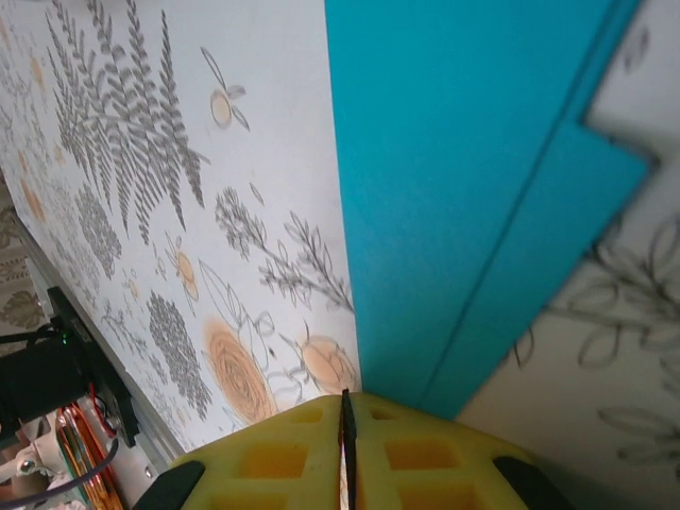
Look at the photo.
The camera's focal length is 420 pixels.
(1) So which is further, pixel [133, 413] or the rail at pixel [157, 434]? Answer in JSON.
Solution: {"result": "pixel [133, 413]"}
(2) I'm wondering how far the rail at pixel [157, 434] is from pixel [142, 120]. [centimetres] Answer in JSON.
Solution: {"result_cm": 23.7}
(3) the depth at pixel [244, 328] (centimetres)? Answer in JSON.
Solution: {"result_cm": 12.6}
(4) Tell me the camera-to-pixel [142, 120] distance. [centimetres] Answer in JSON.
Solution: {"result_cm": 13.2}
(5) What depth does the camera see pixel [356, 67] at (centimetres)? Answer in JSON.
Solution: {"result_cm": 6.5}
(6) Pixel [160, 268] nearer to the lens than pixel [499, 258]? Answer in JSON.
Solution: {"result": false}
